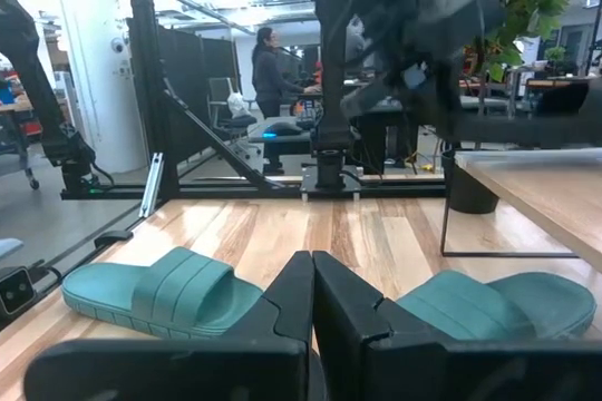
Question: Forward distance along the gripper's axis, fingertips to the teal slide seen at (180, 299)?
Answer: 20.9 centimeters

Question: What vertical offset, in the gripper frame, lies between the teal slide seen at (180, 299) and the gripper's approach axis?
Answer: down 16.2 centimeters

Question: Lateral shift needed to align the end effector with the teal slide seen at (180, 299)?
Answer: left 10.7 centimeters

